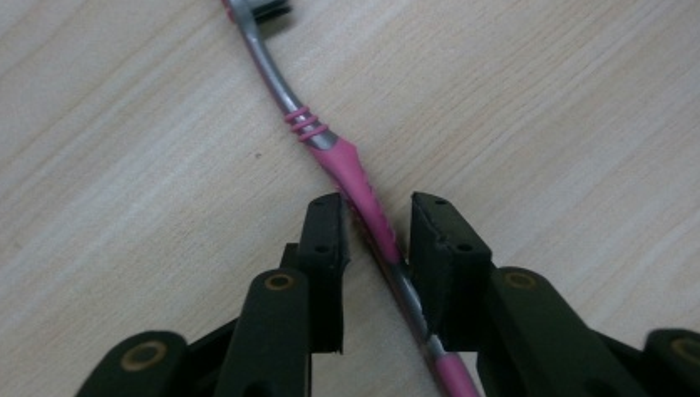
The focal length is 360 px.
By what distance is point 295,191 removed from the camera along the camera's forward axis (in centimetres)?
11.1

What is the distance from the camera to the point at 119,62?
106 millimetres

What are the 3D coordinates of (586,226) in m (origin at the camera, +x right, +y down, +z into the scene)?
(0.078, 0.009, 0.119)

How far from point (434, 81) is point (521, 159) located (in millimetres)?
37

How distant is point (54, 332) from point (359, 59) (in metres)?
0.124

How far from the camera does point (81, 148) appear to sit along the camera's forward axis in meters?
0.106

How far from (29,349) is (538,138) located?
17.0 centimetres

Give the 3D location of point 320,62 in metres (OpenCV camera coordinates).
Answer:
(-0.009, -0.041, 0.110)

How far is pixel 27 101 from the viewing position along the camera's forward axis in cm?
10.4

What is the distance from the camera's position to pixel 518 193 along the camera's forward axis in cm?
11.6

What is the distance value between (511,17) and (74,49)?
0.431 ft

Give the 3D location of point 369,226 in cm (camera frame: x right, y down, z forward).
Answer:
(0.5, 0.8, 10.2)

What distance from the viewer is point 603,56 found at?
116 mm

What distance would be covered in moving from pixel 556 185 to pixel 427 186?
0.043 m

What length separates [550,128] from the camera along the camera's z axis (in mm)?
116

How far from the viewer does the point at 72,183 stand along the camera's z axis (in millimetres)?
107

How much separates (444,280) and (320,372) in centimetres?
6.5

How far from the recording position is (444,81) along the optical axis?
113mm
